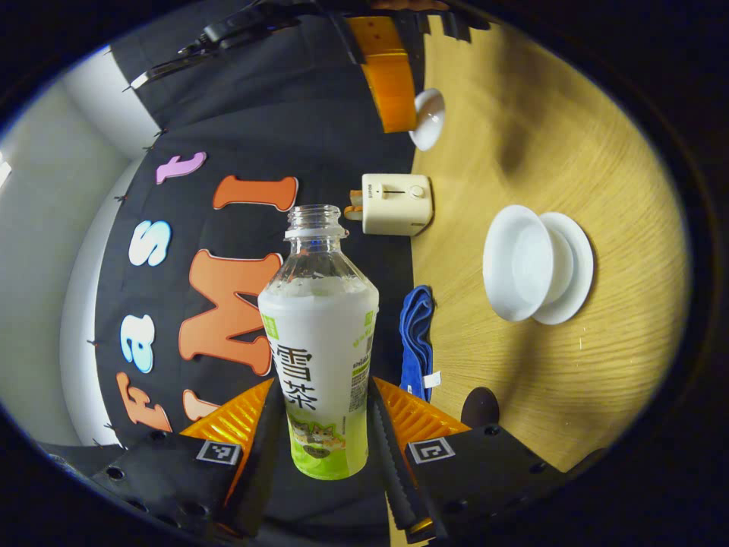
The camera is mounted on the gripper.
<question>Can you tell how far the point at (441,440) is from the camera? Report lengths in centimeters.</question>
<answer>6.7</answer>
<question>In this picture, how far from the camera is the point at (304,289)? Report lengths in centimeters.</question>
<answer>8.9</answer>
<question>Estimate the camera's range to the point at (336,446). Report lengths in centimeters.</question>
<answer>10.3</answer>
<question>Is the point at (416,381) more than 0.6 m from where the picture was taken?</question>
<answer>no</answer>
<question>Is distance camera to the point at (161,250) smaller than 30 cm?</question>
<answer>no</answer>
